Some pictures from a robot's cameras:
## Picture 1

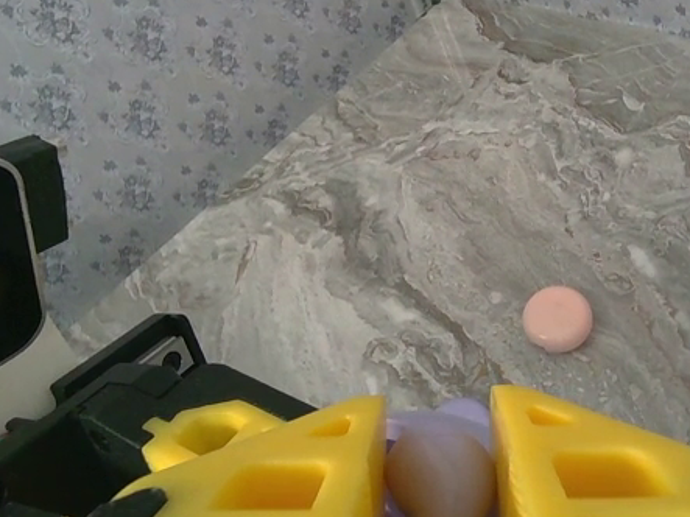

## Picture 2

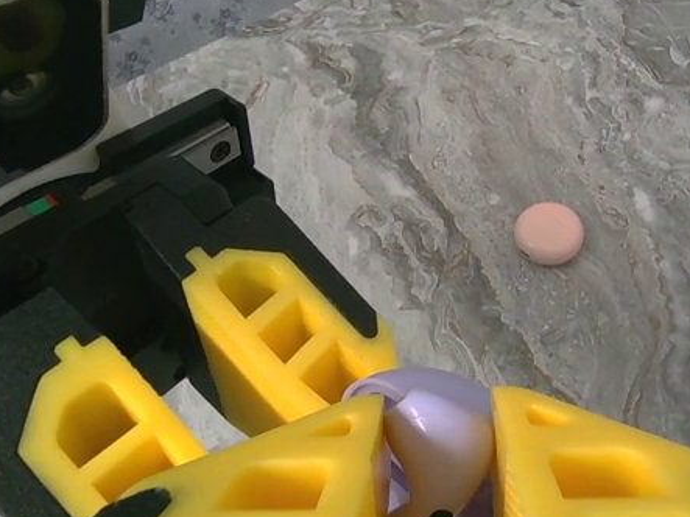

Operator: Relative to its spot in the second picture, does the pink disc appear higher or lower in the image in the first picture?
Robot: lower
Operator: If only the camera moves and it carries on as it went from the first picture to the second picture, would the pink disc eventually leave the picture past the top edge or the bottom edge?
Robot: the top edge
